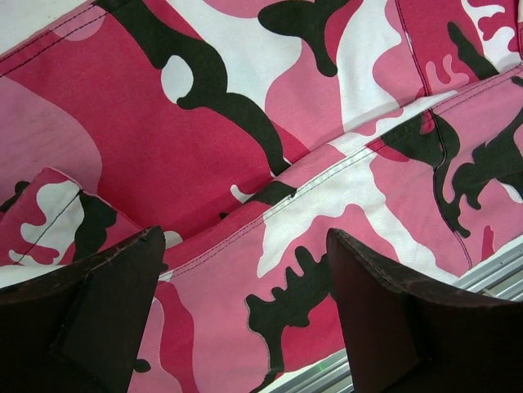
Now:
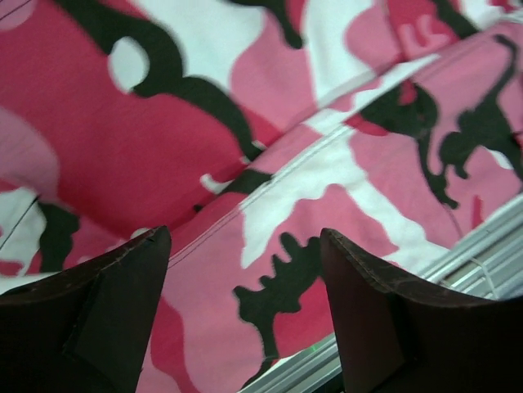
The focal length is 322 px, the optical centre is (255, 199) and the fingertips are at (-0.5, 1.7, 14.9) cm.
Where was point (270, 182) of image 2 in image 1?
[292, 197]
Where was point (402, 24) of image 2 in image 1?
[427, 62]
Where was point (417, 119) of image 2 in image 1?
[436, 149]
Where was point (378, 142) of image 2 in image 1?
[398, 167]
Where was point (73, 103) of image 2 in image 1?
[123, 109]
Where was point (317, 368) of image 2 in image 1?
[331, 384]
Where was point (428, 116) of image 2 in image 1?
[447, 147]
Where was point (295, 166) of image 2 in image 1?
[318, 183]
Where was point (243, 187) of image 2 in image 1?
[267, 198]
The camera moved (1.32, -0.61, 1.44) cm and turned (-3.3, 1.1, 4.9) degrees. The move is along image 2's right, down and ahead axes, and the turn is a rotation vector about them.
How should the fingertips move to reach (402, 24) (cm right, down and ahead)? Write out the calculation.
Match in image 1: (427, 62)
Lens distortion: small
Corrected for the turn = (427, 62) rotated by (3.3, -1.1, -4.9) degrees = (411, 27)
Parallax in x = 411 - 402 = 9 px, too small to triangulate
Estimated depth ≈ 23.2 cm
Right of the camera ≈ 10.7 cm
Down from the camera ≈ -12.8 cm
From the fingertips = (right, down, depth) - fingertips = (10.7, -12.8, 23.2) - (-0.5, 1.7, 14.9) = (11.2, -14.5, 8.3) cm
Between the fingers? no
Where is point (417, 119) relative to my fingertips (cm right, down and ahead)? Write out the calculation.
Match in image 1: (436, 149)
Lens distortion: small
Corrected for the turn = (436, 149) rotated by (3.3, -1.1, -4.9) degrees = (424, 115)
Parallax in x = 424 - 417 = 7 px, too small to triangulate
Estimated depth ≈ 25.0 cm
Right of the camera ≈ 12.8 cm
Down from the camera ≈ -6.2 cm
From the fingertips = (right, down, depth) - fingertips = (12.8, -6.2, 25.0) - (-0.5, 1.7, 14.9) = (13.3, -7.9, 10.1) cm
Between the fingers? no
